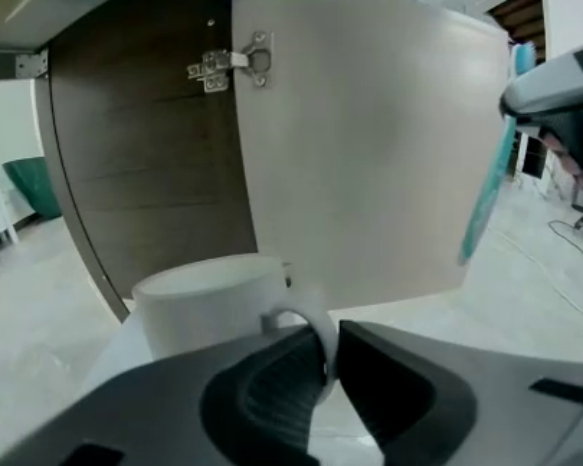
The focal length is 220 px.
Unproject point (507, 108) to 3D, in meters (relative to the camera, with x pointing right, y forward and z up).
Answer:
(0.143, 0.088, 0.083)

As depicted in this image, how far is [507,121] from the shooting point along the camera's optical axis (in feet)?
0.306

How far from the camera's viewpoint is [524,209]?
1.037 meters

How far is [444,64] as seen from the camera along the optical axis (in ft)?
0.572

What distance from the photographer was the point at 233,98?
235 millimetres

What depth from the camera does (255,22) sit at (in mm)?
170

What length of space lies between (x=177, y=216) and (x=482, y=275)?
95.7 centimetres

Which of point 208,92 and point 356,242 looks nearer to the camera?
point 208,92

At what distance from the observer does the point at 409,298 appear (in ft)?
1.173

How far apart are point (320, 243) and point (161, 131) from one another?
27.0cm

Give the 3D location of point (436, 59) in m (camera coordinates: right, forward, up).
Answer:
(0.165, 0.173, 0.205)

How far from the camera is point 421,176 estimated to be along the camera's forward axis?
0.246 meters

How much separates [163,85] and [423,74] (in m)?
0.328

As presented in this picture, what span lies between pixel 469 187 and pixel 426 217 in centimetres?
8.4

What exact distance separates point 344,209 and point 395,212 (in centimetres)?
7.3

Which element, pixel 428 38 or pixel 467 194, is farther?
pixel 467 194

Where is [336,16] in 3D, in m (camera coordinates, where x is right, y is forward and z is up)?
(0.038, 0.162, 0.228)

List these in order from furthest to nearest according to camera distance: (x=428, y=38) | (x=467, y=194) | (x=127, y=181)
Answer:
(x=127, y=181), (x=467, y=194), (x=428, y=38)

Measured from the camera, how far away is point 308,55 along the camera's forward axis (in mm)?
186

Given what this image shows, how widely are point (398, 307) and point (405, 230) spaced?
41.5 cm

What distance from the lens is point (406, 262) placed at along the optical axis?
31.7cm

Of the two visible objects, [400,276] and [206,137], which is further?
[400,276]

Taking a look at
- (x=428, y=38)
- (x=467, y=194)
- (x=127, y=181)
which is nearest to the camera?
(x=428, y=38)
